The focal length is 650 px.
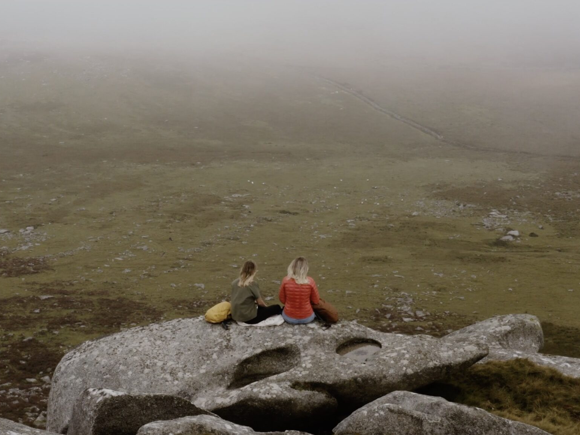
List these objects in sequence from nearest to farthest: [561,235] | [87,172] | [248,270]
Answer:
[248,270]
[561,235]
[87,172]

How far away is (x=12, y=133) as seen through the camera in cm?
7841

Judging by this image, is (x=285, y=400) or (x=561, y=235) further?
(x=561, y=235)

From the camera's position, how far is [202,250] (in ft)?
141

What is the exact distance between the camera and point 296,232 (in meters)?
47.9

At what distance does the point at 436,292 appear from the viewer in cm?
3541

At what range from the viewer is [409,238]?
4711cm

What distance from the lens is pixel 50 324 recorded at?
28.9 meters

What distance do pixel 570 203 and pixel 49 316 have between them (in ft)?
151

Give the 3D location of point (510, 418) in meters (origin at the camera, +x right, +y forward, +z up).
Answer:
(4.78, 14.39, -4.37)

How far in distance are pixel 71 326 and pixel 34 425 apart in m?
10.3

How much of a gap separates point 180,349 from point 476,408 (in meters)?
7.55

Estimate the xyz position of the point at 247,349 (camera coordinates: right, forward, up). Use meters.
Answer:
(-1.09, 16.47, -3.36)

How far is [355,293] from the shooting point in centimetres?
3495

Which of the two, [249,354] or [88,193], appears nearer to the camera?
[249,354]

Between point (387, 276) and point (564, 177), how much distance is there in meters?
38.6

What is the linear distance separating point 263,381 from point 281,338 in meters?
1.82

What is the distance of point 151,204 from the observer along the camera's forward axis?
54.3 metres

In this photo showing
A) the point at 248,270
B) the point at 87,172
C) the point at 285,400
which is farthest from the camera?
the point at 87,172

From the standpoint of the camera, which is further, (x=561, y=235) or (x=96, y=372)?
(x=561, y=235)

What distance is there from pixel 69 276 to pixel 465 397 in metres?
26.9

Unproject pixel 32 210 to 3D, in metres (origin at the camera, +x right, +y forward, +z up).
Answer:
(-20.52, 50.96, 0.54)

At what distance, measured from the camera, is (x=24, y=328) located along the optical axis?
28101mm
